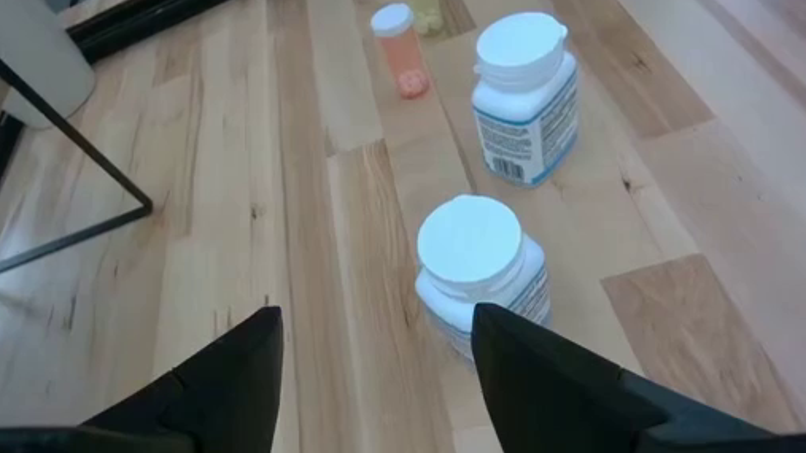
[request] To nest the small pale bottle located at column 393, row 18 onto the white bottle located at column 527, row 88, which horizontal direction must the small pale bottle located at column 393, row 18 move as the camera sees it: left or right? Format: JSON
[reply] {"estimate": "right"}
[request] Scanning this photo from bottom to top, which do you reach first, the white bottle located at column 527, row 88 or the small pale bottle located at column 393, row 18? Format: JSON
[reply] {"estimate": "the white bottle"}
[request] If the white bottle located at column 527, row 88 is the target, which direction of camera turn would worsen the aim, right or left? Format: JSON
[reply] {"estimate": "left"}
[request] A horizontal line sweeps up the photo from the bottom edge. Which of the white bottle located at column 527, row 88 or the small pale bottle located at column 393, row 18 does it touch first? Format: JSON
[reply] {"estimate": "the white bottle"}
